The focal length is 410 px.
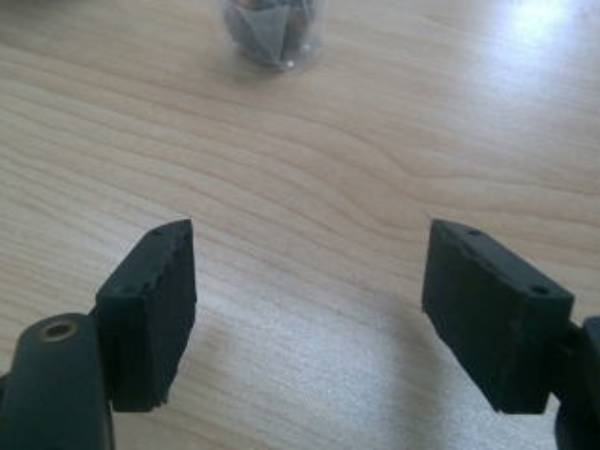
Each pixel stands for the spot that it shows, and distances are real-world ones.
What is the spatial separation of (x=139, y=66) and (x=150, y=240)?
134 millimetres

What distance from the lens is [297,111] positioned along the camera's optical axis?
0.546 feet

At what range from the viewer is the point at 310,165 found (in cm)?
14.9

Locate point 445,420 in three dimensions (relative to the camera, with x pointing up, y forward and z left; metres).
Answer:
(-0.048, 0.101, -0.035)

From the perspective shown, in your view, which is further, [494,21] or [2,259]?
[494,21]

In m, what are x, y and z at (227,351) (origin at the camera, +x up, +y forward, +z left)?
(-0.035, 0.110, 0.020)

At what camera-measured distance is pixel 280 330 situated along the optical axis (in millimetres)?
114

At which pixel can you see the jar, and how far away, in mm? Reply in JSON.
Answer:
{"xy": [272, 36], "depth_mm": 164}

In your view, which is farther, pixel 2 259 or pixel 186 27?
pixel 186 27

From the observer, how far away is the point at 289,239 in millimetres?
131

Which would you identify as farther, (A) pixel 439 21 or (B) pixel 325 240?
(A) pixel 439 21

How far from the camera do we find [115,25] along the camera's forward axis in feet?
0.68

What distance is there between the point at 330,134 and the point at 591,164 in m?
0.09

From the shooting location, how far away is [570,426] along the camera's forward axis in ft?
0.21

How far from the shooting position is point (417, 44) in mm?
194

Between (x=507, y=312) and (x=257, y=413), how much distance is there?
64 mm

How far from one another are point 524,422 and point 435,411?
1.9 centimetres

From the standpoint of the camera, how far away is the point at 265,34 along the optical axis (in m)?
0.16
